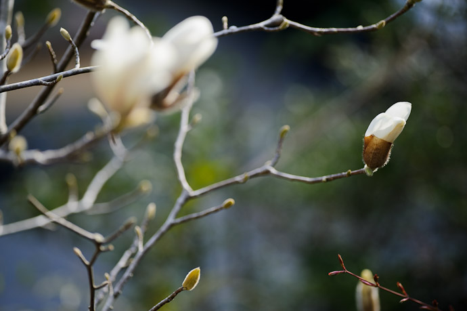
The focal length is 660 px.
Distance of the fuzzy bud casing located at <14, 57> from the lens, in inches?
17 inches.
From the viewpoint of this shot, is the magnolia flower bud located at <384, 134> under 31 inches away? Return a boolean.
True
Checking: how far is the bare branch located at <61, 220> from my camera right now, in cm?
51 centimetres.
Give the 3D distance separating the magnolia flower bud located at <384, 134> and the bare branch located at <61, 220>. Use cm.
25 centimetres.
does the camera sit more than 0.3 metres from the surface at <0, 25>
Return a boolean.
True
